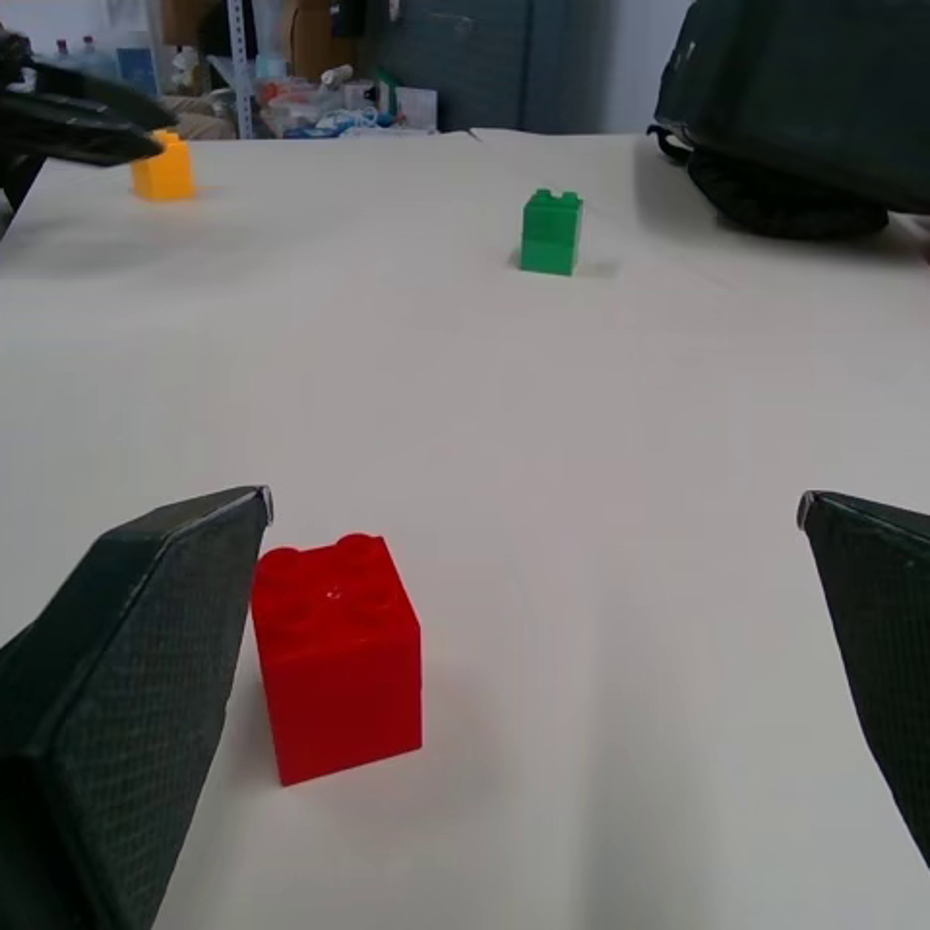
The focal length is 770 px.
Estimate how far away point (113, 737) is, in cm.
6.0
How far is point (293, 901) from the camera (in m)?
0.139
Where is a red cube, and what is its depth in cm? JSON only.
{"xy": [340, 657], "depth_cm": 14.7}
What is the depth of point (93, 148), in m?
0.365
